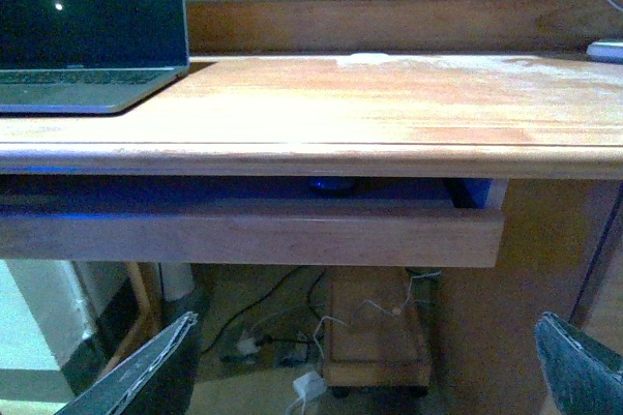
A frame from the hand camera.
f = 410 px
[INFO] depth of the pull-out tray located at (249, 237) (centimetres): 35.3
[INFO] gripper lateral delta to the pull-out tray located at (249, 237) (centimetres; positive means right): -7.8
